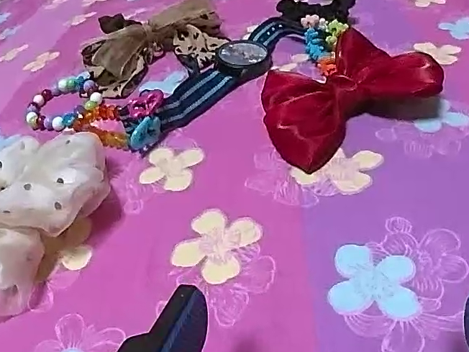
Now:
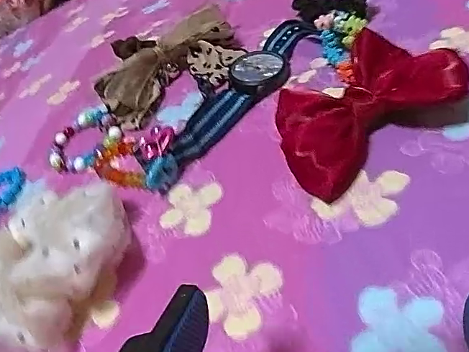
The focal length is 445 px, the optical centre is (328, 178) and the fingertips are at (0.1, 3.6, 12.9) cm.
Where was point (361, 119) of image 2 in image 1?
[341, 103]
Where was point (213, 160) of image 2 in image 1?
[195, 129]
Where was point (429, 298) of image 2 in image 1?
[402, 256]
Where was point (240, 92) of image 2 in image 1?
[225, 73]
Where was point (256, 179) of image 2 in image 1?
[237, 149]
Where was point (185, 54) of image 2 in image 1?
[172, 36]
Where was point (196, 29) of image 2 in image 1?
[186, 14]
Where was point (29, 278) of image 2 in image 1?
[8, 208]
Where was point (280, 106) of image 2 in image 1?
[266, 86]
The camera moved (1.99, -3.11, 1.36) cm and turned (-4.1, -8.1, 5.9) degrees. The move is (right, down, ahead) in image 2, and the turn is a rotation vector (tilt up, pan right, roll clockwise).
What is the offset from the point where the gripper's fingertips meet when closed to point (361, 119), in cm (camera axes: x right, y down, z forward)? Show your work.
Match in image 1: (341, 103)
Lens distortion: small
Without the rotation = (341, 103) rotated by (4.1, 8.1, -5.9) degrees = (396, 64)
Shift in y = 64 - 119 = -55 px
Pixels from centre = 64 - 178 = -114 px
Depth = (focal length * move down - pixels from centre * move ahead) / shift = (445 * (-3.11) - (-114) * 1.36) / (-55) = (-1383.95 - (-155.04)) / (-55) = -1228.91 / (-55) = 22.3 cm
Right of the camera = (x - centre x) * depth / focal length = (361 - 328) * 22.3 / 445 = 1.7 cm
Down from the camera = (y - centre y) * depth / focal length = (119 - 178) * 22.3 / 445 = -3.0 cm
Offset = (right, down, depth) - fingertips = (1.7, -3.0, 22.3) - (0.1, 3.6, 12.9) = (1.6, -6.6, 9.4) cm
If I closed now, would that point be between the fingertips? no
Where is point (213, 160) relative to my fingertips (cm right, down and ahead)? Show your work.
Match in image 1: (195, 129)
Lens distortion: small
Without the rotation = (195, 129) rotated by (4.1, 8.1, -5.9) degrees = (254, 109)
Shift in y = 109 - 160 = -51 px
Pixels from centre = 109 - 178 = -69 px
Depth = (focal length * move down - pixels from centre * move ahead) / shift = (445 * (-3.11) - (-69) * 1.36) / (-51) = (-1383.95 - (-93.84)) / (-51) = -1290.11 / (-51) = 25.3 cm
Right of the camera ≈ -6.7 cm
Down from the camera ≈ -1.1 cm
Offset = (right, down, depth) - fingertips = (-6.7, -1.1, 25.3) - (0.1, 3.6, 12.9) = (-6.8, -4.7, 12.4) cm
If I closed now, would that point be between the fingertips? no
